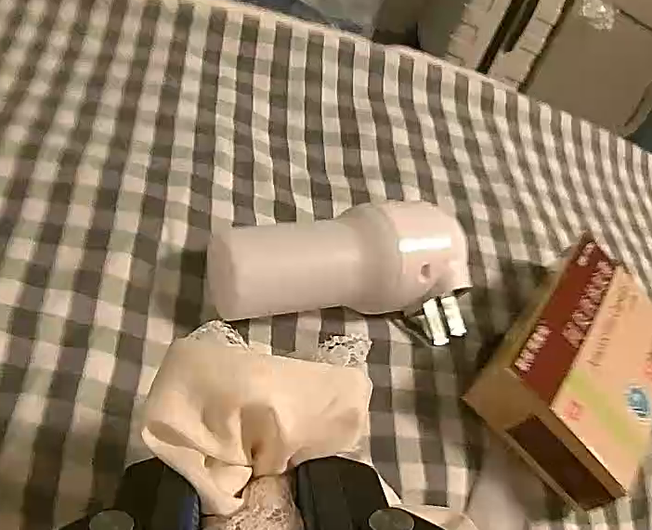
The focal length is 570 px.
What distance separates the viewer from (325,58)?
0.297 m

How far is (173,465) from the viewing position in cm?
8.9

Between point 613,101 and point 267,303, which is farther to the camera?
point 613,101

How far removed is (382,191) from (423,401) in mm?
99

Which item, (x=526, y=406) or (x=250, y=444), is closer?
(x=250, y=444)

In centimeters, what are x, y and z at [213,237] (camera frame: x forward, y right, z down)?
(19.2, -3.8, -0.9)

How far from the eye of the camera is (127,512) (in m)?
0.080

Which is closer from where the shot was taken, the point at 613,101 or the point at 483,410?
the point at 483,410

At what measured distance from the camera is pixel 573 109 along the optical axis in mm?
1627

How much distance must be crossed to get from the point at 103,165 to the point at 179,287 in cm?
6.3

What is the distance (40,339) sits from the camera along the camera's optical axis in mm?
162

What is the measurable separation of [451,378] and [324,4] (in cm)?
127.1

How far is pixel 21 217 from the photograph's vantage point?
0.185m

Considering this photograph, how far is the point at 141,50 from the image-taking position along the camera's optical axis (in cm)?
26.0

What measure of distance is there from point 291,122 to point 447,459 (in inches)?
6.41

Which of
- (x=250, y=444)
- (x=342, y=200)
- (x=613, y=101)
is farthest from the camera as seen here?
(x=613, y=101)

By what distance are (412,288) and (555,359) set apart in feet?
0.188

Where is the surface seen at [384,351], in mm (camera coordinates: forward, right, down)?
(202, 21, 30)

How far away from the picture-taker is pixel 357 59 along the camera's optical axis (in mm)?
305

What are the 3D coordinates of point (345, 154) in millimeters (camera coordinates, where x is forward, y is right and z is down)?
(261, 10, -51)

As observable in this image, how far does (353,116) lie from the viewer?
0.917 feet

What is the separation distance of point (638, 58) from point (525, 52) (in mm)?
384

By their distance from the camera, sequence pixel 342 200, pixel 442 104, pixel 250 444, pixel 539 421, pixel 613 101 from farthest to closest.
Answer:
pixel 613 101 > pixel 442 104 > pixel 342 200 > pixel 539 421 > pixel 250 444
